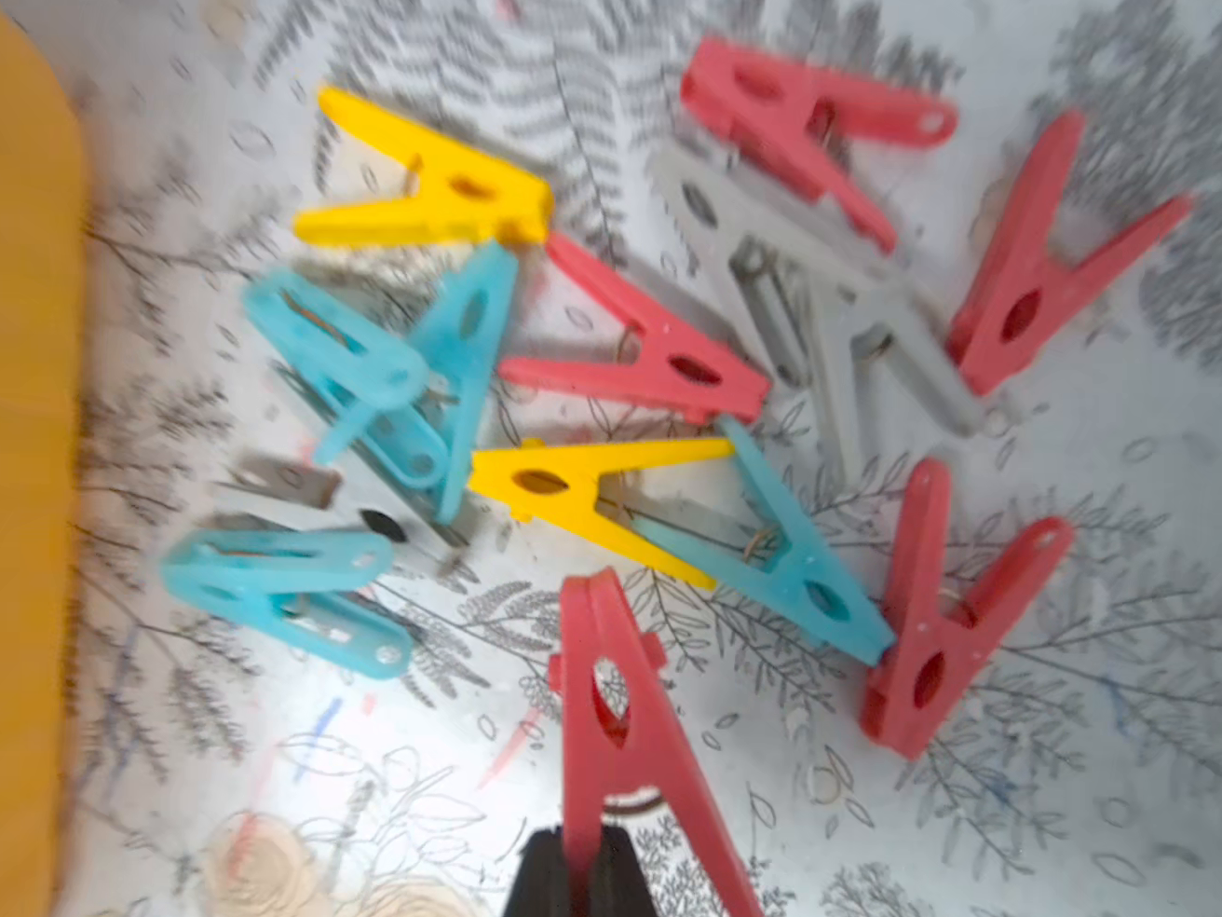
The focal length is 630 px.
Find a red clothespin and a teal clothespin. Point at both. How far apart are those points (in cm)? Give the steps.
Red clothespin: at (943, 650), depth ≈ 12.5 cm
Teal clothespin: at (272, 581), depth ≈ 12.6 cm
Offset in the image plane ≈ 13.5 cm
Depth offset = 12.6 - 12.5 = 0.1 cm
Distance = sqrt(offset in the image plane^2 + depth offset^2) = sqrt(13.5^2 + 0.1^2) = 13.5 cm
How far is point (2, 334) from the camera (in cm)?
12.1
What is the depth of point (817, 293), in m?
0.127
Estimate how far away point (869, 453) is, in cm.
13.8
